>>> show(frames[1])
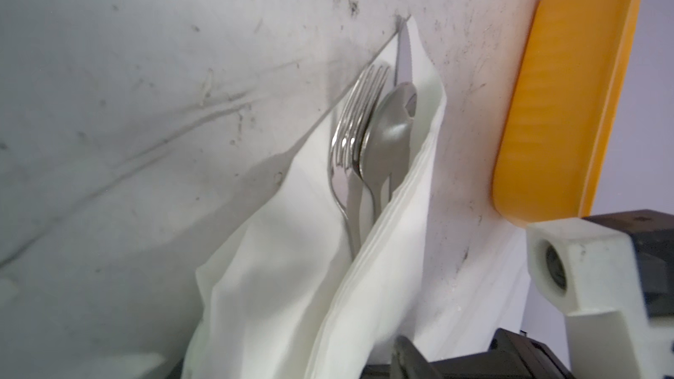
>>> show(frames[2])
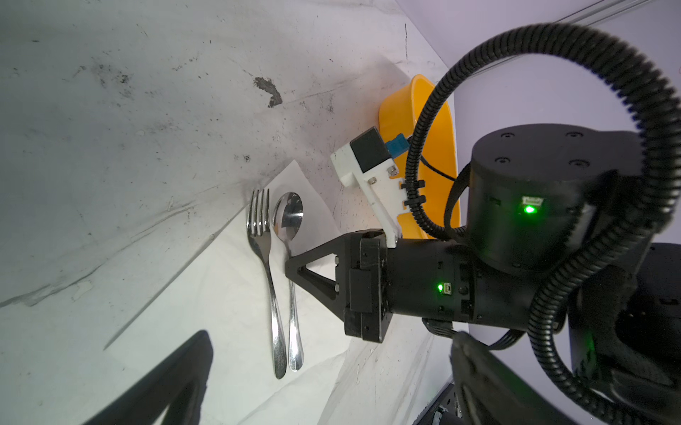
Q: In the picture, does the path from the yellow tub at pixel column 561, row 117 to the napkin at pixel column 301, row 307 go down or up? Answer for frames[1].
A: down
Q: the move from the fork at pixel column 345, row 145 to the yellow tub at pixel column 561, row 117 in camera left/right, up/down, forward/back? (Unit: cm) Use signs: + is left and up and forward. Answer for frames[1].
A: (-19.5, 3.9, 11.3)
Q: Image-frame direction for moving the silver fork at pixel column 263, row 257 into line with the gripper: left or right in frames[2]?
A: right
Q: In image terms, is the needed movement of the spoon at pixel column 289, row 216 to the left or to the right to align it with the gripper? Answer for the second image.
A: right
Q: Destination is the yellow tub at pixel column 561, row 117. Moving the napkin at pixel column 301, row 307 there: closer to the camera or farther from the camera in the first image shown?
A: farther
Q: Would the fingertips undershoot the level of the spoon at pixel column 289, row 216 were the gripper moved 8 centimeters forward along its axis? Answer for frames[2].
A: yes
